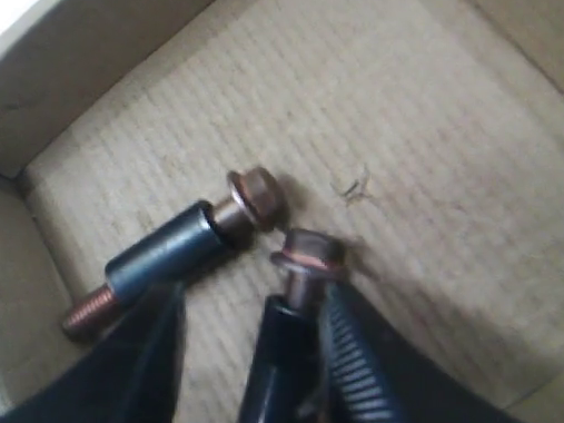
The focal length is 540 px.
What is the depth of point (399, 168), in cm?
15.0
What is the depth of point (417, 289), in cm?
14.3
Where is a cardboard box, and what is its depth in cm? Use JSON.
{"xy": [413, 71], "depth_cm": 15.4}
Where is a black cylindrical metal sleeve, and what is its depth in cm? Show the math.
Location: (185, 247)
Endpoints: (116, 294), (214, 227)
Span in pixels = √((214 - 116)² + (294 - 227)²) = 119 px
Physical span ≈ 3.4 cm
Depth = focal length × physical span / span in pixels = 540 × 3.4 / 119 = 15.4 cm
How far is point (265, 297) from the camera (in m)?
0.155
